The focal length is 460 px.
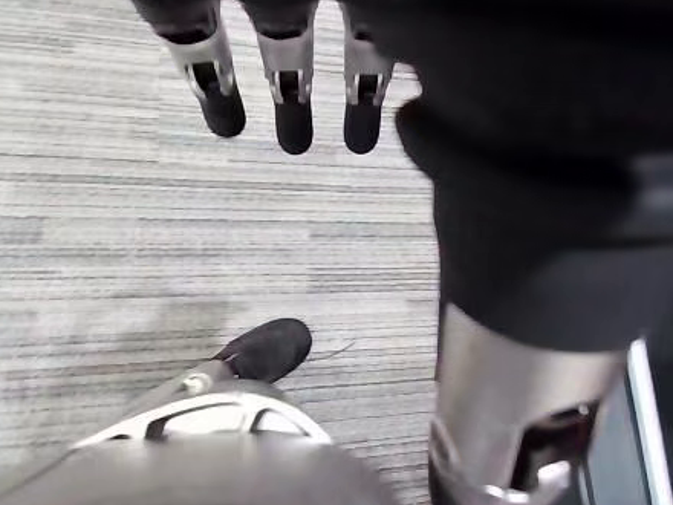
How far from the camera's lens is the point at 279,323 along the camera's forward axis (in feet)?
1.845

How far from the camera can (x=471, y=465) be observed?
106 millimetres

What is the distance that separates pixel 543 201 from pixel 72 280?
576mm

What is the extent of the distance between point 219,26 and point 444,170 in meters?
0.088

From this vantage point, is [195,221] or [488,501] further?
[195,221]

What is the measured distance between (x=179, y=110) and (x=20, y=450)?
0.424 metres

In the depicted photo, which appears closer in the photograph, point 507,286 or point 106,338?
point 507,286

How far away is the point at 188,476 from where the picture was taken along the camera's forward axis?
174 mm

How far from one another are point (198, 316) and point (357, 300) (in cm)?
19.5

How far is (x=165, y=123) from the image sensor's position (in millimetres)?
604

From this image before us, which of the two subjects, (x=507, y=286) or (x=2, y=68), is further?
(x=2, y=68)

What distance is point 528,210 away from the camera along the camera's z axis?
0.064 metres

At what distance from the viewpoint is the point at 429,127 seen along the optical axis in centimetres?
7.1

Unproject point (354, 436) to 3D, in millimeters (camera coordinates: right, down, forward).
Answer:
(23, 219, 552)

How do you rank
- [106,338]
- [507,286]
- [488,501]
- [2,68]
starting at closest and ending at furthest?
1. [507,286]
2. [488,501]
3. [106,338]
4. [2,68]

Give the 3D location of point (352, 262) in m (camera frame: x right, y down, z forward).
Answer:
(0.023, 0.014, 0.608)

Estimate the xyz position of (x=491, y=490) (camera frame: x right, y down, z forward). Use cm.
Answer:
(3.6, 5.5, 10.8)

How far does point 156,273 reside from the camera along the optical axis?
1.823 feet

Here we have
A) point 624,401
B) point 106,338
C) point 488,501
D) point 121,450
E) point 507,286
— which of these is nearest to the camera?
point 507,286

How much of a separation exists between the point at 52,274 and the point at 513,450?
22.12 inches

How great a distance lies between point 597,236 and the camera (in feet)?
0.205

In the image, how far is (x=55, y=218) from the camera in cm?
54.8

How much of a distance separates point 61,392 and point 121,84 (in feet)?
1.236
